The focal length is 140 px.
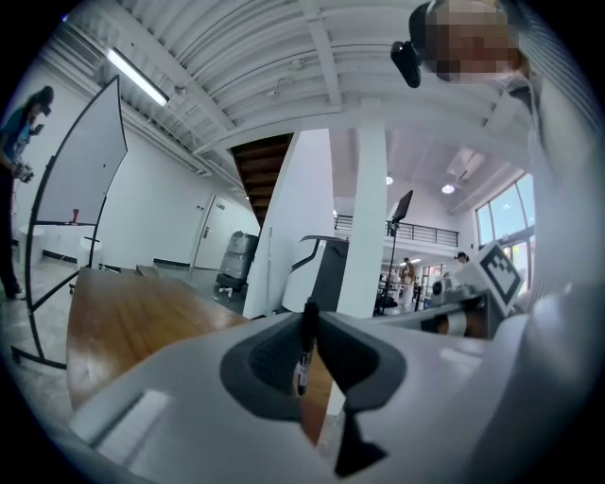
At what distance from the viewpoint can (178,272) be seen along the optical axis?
2086 mm

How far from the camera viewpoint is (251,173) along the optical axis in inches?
98.08

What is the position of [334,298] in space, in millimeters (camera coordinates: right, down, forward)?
(256, 489, 1172)

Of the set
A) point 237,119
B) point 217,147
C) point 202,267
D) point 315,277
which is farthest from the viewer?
point 202,267

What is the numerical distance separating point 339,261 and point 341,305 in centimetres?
51.9

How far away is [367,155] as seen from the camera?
0.965m

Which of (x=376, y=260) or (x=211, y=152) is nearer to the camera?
(x=376, y=260)

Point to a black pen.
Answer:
(305, 348)

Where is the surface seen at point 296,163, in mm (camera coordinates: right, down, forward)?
(-98, -954, 1592)

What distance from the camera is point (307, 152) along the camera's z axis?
72.18 inches

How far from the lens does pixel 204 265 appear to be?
3138 millimetres

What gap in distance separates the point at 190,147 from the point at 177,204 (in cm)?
121.1

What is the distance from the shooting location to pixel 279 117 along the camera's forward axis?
1389 millimetres

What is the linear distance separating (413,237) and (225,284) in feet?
23.813

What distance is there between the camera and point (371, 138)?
0.995 m

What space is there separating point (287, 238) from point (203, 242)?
8.918 ft

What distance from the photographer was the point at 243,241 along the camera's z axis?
2.362 m
